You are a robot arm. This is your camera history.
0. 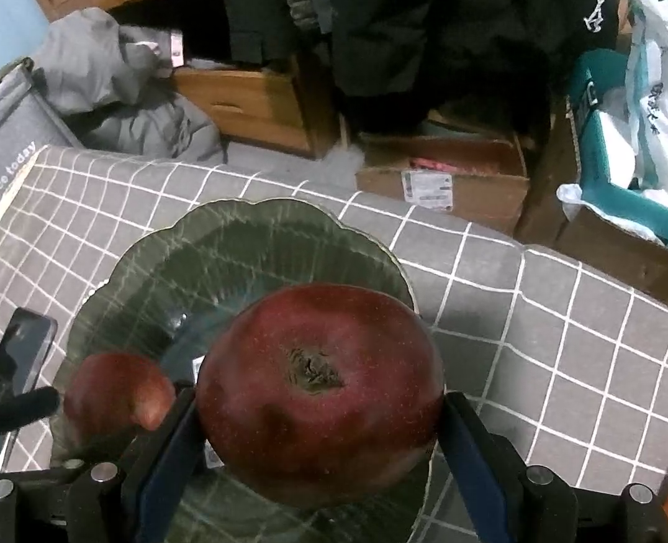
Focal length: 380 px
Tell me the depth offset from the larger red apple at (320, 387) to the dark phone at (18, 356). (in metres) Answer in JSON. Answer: {"value_m": 0.177}
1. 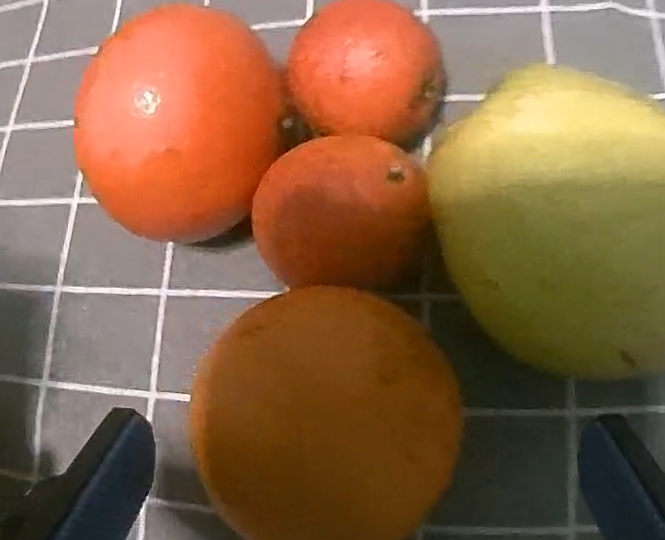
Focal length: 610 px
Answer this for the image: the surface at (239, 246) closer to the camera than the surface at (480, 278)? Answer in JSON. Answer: {"value": false}
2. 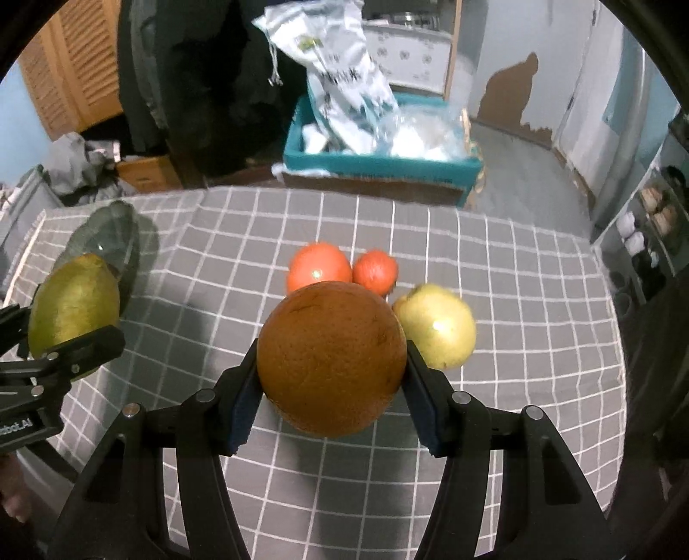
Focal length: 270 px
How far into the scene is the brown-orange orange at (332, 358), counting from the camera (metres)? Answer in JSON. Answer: {"value_m": 0.079}
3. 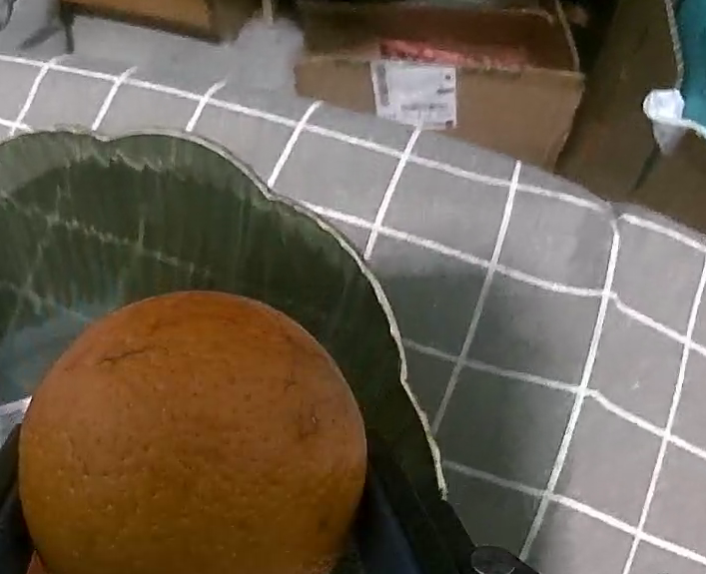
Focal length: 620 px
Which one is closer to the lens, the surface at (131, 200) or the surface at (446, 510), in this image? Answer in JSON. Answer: {"value": "surface at (446, 510)"}
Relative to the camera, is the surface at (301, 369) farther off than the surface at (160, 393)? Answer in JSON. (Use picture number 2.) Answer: {"value": false}
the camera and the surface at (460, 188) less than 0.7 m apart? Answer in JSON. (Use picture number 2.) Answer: {"value": true}
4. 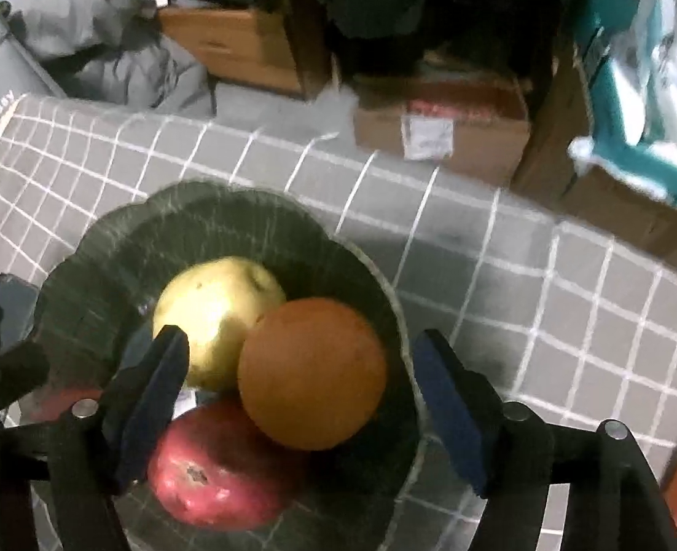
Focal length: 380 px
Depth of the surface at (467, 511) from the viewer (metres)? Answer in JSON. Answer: {"value_m": 0.152}
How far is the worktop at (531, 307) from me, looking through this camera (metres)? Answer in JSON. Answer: {"value_m": 0.179}
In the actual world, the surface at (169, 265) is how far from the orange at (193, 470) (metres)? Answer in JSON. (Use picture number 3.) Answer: {"value_m": 0.142}
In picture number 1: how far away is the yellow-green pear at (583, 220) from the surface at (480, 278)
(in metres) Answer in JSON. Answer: {"value_m": 0.025}
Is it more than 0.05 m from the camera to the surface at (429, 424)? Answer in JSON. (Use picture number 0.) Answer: {"value": true}
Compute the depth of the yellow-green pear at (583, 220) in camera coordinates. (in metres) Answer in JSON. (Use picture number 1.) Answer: {"value_m": 0.111}
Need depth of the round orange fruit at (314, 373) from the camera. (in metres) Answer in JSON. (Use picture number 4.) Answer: {"value_m": 0.132}
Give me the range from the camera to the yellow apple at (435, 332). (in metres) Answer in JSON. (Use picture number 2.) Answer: {"value_m": 0.191}
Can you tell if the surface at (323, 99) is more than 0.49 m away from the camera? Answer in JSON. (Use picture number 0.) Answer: {"value": true}
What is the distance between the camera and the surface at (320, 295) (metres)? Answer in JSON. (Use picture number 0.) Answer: {"value_m": 0.100}
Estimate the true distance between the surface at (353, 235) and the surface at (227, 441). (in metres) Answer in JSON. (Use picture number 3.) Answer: {"value_m": 0.135}
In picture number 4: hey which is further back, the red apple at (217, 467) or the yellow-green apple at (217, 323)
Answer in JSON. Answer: {"value": "yellow-green apple"}
